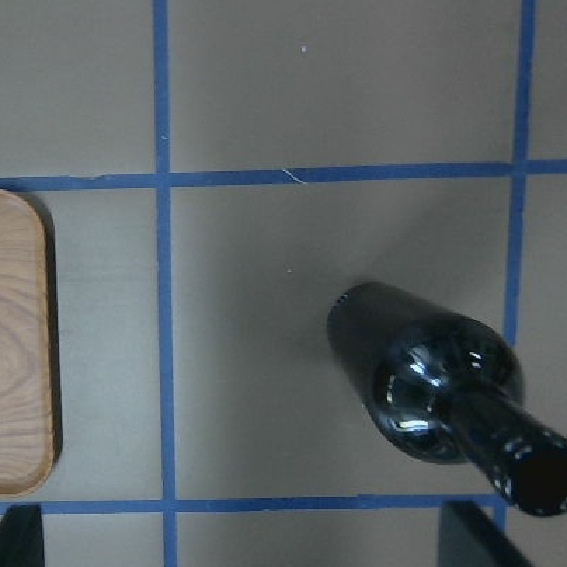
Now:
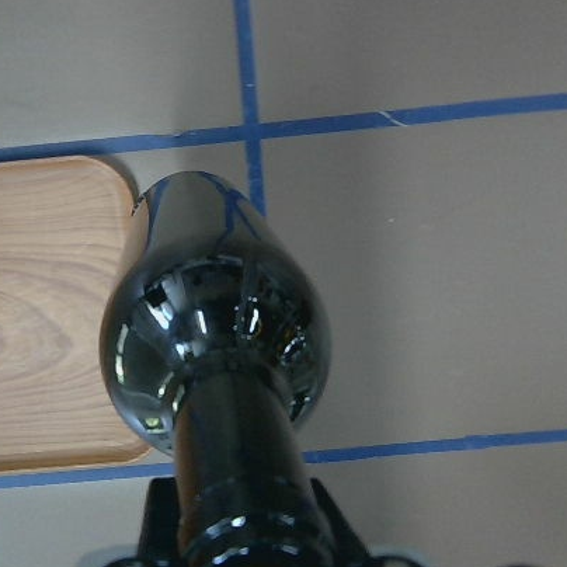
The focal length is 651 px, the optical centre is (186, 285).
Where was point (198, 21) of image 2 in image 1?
[117, 80]
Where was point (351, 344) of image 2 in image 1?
[250, 394]
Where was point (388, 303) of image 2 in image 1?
[286, 355]
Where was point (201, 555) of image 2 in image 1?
on the gripper
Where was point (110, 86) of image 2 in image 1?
[34, 130]
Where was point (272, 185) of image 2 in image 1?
[178, 232]
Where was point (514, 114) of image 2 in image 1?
[404, 182]
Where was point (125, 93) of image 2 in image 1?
[47, 138]
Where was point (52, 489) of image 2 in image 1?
out of view
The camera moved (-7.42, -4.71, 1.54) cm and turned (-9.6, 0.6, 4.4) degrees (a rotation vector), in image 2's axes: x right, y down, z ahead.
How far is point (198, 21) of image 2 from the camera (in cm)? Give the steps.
Match in image 1: (117, 80)
Lens distortion: small
Corrected for the turn = (117, 80) rotated by (9.6, -0.6, -4.4) degrees = (84, -41)
Shift in x = 84 - 198 = -114 px
Pixels from centre = 84 - 186 = -102 px
Depth = (focal length * move right - pixels from centre * move ahead) / shift = (651 * (-7.42) - (-102) * 1.54) / (-114) = (-4830.42 - (-157.08)) / (-114) = -4673.34 / (-114) = 41.0 cm
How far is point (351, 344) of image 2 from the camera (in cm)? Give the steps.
Match in image 1: (250, 394)
Lens distortion: small
Corrected for the turn = (250, 394) rotated by (9.6, -0.6, -4.4) degrees = (246, 279)
Shift in x = 246 - 351 = -105 px
Pixels from centre = 246 - 186 = 60 px
Depth = (focal length * move right - pixels from centre * move ahead) / shift = (651 * (-7.42) - 60 * 1.54) / (-105) = (-4830.42 - 92.4) / (-105) = -4922.82 / (-105) = 46.9 cm
